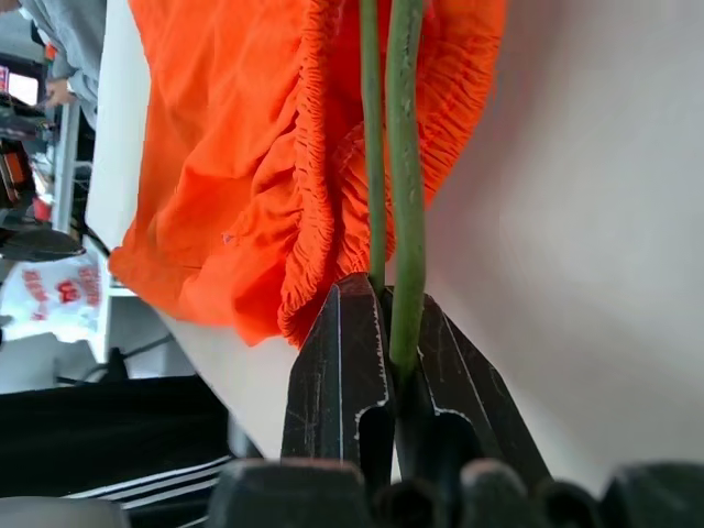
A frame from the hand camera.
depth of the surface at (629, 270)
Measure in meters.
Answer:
0.091 meters
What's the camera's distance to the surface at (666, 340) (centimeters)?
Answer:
8.7 centimeters
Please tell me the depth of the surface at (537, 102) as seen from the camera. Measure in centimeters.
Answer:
10.4 centimeters
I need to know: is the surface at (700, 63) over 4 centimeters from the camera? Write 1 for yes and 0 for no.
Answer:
1
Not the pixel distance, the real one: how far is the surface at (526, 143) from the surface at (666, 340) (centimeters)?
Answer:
5.3 centimeters
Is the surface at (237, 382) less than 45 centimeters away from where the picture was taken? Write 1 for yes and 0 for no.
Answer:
1
